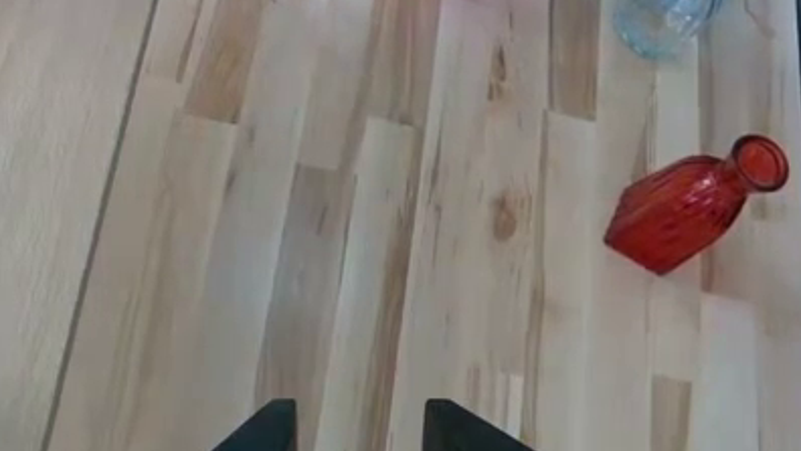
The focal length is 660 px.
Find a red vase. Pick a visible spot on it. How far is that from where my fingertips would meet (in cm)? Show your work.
Where the fingertips would meet: at (370, 430), depth ~ 11.0 cm
Red vase: at (680, 207), depth ~ 42.4 cm
Forward = object depth - fingertip depth = 42.4 - 11.0 = 31.4 cm
Right of the fingertips ~ 23.1 cm
Down from the fingertips ~ -9.0 cm
Straight-line distance = sqrt(forward**2 + right**2 + down**2) = sqrt(31.4**2 + 23.1**2 + (-9.0)**2) = 40.0 cm
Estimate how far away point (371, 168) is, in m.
0.462
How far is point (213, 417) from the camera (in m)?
0.401
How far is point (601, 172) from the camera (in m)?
0.492
